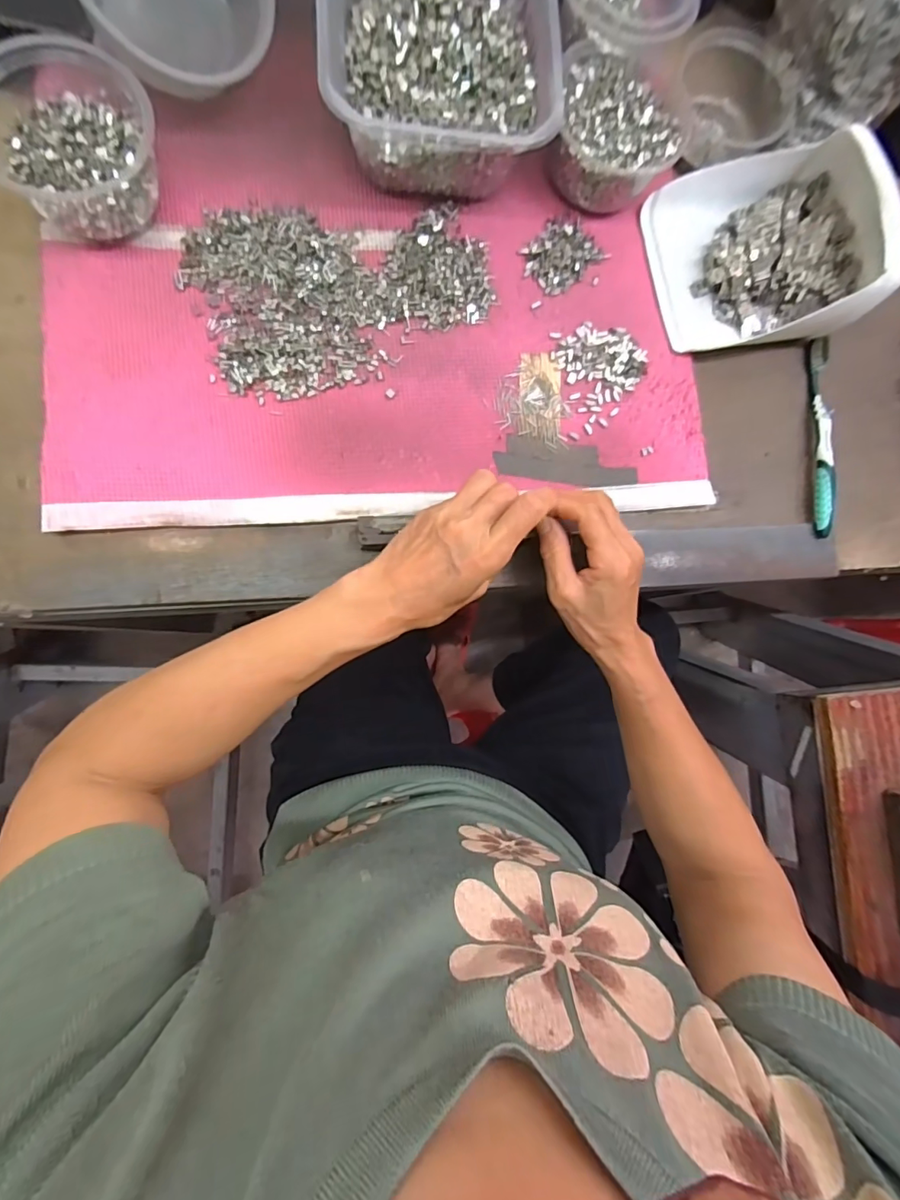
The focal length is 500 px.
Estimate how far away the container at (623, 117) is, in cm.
41.6
